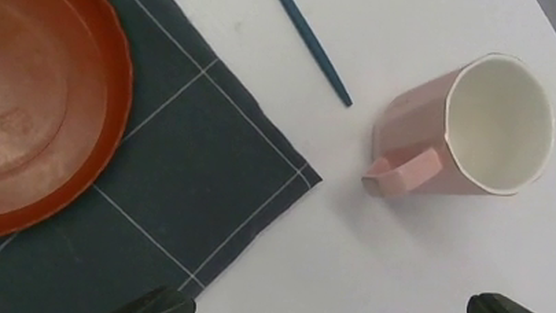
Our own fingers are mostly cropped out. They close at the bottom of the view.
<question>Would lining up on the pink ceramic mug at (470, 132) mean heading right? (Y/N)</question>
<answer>Y.</answer>
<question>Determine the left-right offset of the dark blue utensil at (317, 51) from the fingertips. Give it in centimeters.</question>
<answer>1.2 centimeters left.</answer>
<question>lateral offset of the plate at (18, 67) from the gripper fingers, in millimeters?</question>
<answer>176 millimeters left.</answer>
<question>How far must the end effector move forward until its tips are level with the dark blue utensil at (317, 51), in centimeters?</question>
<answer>About 26.4 centimeters.</answer>
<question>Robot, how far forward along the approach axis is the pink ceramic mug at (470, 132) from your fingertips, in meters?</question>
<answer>About 0.219 meters.</answer>
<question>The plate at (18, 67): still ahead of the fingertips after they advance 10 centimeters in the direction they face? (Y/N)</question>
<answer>Y.</answer>
